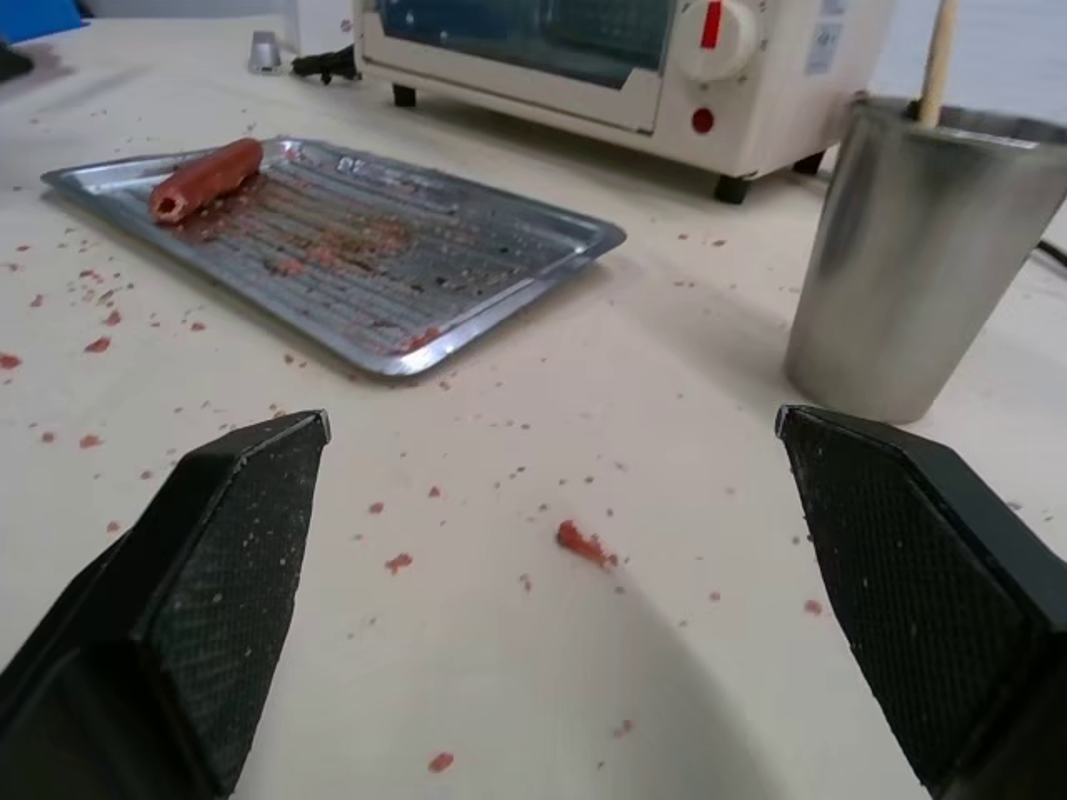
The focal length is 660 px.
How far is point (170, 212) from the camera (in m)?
0.293
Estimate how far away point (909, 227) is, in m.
0.176
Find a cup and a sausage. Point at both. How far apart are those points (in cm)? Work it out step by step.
Cup: at (907, 260), depth: about 18.0 cm
Sausage: at (205, 179), depth: about 30.6 cm
Difference in the image plane: about 26.3 cm
Depth difference = 30.6 - 18.0 = 12.6 cm
Total distance = sqrt(difference in the image plane^2 + depth difference^2) = sqrt(26.3^2 + 12.6^2) = 29.2 cm
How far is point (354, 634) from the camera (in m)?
0.126
